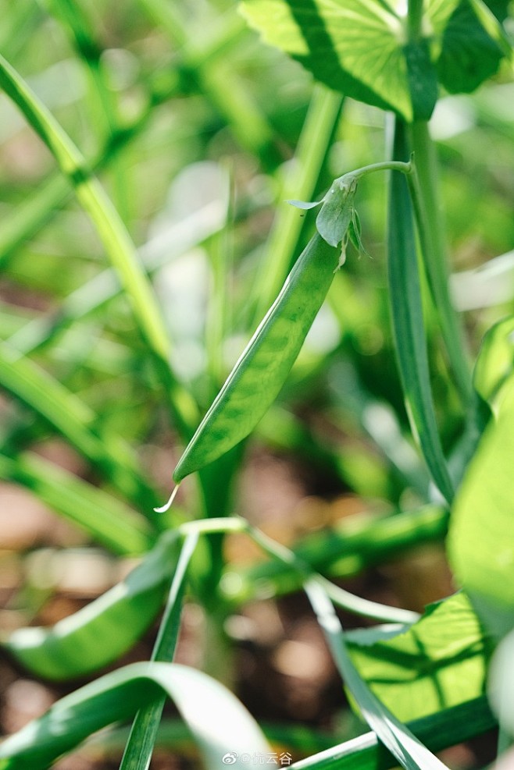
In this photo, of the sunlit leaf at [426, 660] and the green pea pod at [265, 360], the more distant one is the sunlit leaf.
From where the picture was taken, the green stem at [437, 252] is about 277 mm away.
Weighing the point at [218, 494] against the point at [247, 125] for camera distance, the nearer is the point at [218, 494].
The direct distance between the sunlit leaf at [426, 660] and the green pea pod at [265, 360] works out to 93 mm.
